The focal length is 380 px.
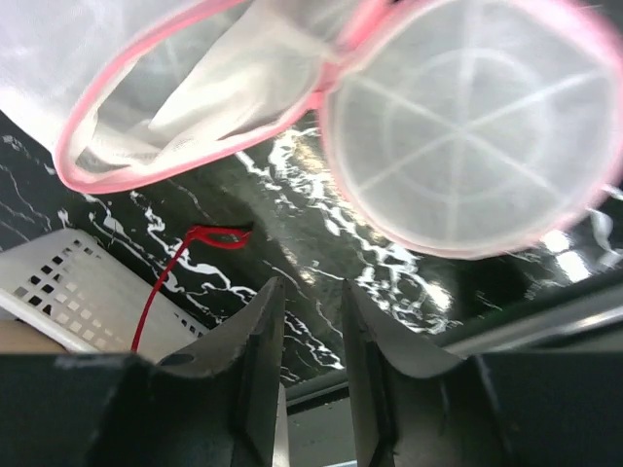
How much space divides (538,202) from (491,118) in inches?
2.70

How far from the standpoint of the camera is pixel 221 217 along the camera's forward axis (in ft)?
0.994

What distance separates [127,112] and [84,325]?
0.502 feet

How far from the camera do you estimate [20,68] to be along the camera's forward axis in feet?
0.621

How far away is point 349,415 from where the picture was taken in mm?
441

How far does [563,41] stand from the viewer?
19.3 centimetres

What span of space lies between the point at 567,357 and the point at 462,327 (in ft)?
1.053

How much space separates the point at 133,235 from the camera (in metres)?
0.333

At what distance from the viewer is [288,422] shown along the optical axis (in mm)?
476

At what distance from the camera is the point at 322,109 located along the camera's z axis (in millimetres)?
230

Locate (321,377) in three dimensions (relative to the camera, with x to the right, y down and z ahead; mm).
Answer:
(7, 152, 412)

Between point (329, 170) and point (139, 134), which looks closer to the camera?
point (139, 134)

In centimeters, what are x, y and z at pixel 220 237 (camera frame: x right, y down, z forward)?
(-7.8, 0.0, 31.4)

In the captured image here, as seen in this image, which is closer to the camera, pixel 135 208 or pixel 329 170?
pixel 329 170

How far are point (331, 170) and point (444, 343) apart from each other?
0.200 m

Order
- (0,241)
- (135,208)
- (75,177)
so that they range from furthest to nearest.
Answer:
(0,241)
(135,208)
(75,177)

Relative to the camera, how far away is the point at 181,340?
0.342 metres
